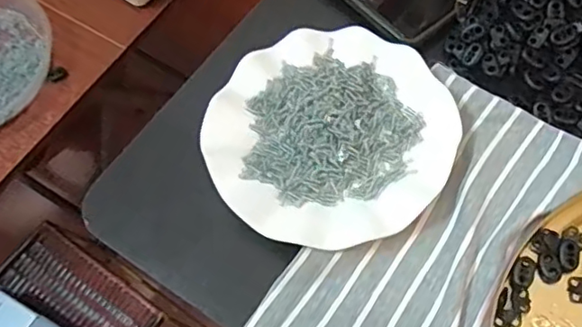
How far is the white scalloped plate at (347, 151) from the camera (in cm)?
44.0
